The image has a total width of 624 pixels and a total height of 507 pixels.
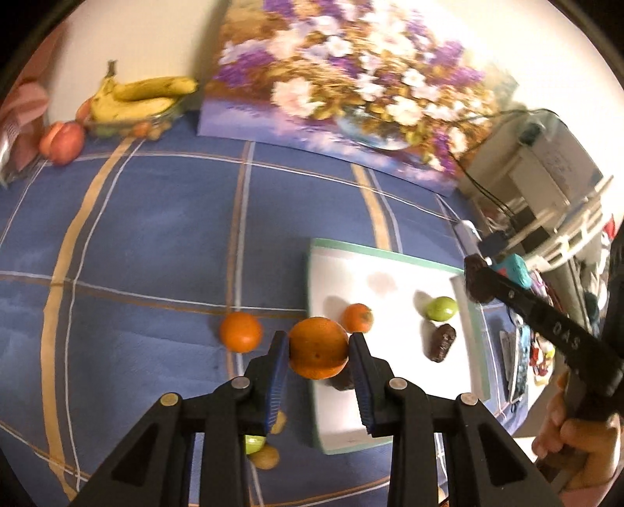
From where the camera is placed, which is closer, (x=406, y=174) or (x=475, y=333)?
(x=475, y=333)

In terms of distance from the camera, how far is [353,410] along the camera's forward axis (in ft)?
0.72

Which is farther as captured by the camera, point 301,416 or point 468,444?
point 301,416

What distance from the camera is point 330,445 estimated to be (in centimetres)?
19.4

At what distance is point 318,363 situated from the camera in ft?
0.36

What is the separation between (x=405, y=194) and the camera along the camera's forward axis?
1.451 feet

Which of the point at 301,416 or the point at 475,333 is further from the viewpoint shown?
the point at 475,333

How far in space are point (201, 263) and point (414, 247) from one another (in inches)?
12.42

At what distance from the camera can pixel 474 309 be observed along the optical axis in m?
0.33

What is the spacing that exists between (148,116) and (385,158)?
0.43 meters

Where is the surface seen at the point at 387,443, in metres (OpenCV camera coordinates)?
(0.071, 0.168, 0.187)

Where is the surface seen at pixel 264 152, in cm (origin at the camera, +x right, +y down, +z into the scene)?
(-8.3, -19.7, 34.7)

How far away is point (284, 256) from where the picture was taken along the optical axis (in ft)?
0.90

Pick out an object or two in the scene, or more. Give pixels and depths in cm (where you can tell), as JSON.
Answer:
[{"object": "round orange", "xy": [318, 353], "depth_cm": 11.0}, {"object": "small tangerine", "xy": [358, 318], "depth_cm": 24.0}, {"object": "green fruit", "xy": [254, 444], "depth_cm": 15.1}, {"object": "blue plaid tablecloth", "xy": [155, 234], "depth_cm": 22.5}, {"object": "reddish peach", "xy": [62, 142]}]

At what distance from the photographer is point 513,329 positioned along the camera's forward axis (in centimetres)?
41.0

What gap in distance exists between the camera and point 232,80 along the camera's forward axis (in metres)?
0.26

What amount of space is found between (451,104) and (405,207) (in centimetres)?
24.6

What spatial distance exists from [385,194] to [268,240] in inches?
9.83
